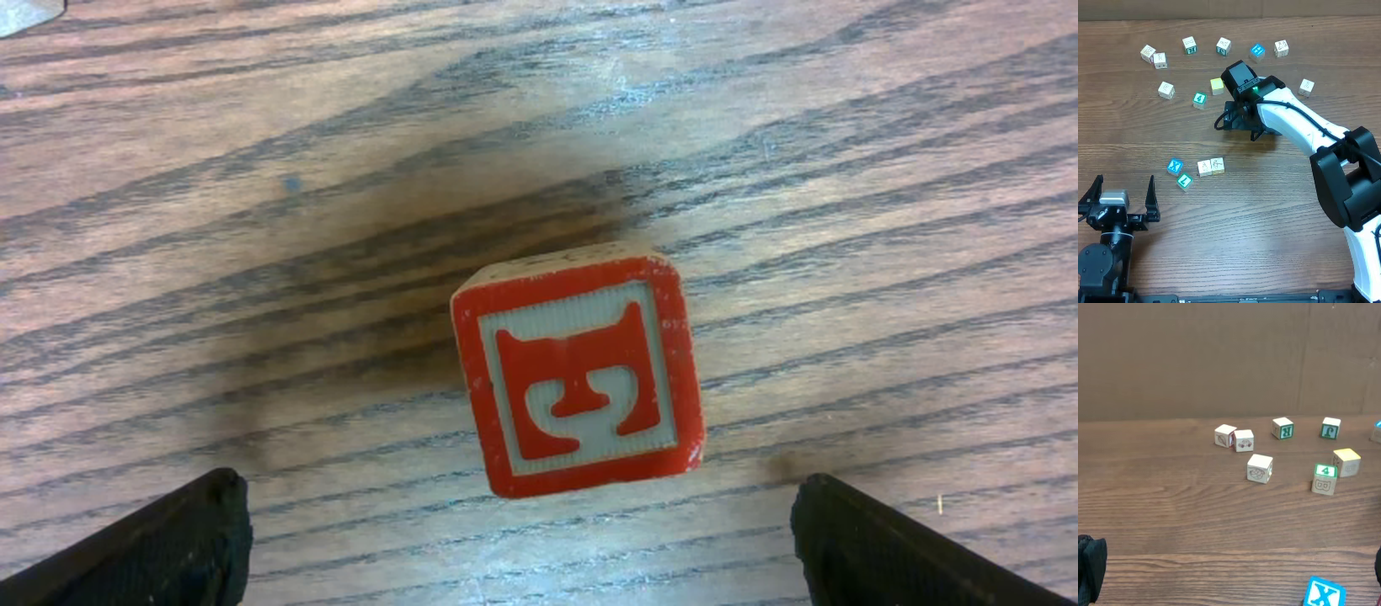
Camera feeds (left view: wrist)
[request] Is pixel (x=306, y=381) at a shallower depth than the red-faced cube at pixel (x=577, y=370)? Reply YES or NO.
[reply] NO
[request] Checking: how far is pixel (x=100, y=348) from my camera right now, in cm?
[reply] 10.5 cm
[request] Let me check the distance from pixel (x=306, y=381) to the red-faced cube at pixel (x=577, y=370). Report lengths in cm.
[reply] 6.0 cm
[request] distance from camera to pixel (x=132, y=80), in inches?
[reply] 3.8 in
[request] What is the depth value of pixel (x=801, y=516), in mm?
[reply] 94 mm
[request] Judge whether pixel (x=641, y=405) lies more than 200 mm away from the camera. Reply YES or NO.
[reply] NO
